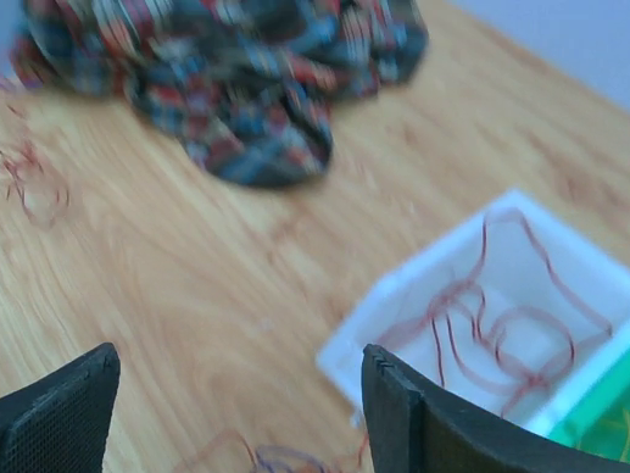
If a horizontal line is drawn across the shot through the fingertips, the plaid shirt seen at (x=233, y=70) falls above it.
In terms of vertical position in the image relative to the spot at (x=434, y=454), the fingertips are further up.
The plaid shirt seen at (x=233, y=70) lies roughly 375 mm from the fingertips.
